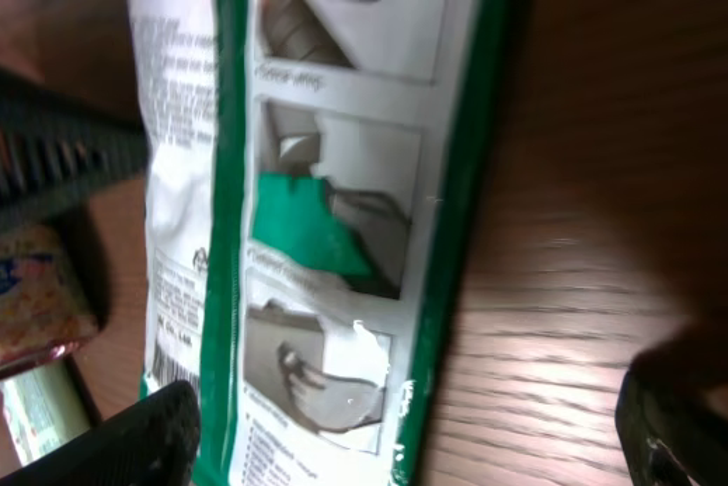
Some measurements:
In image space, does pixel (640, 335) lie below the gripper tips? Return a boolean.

False

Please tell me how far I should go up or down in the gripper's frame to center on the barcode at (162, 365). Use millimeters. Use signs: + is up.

-44

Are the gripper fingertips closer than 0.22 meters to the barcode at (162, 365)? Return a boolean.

True

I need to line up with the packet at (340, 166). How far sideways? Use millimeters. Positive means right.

-14

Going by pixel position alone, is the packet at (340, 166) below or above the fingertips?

Above

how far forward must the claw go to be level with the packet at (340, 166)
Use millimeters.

35

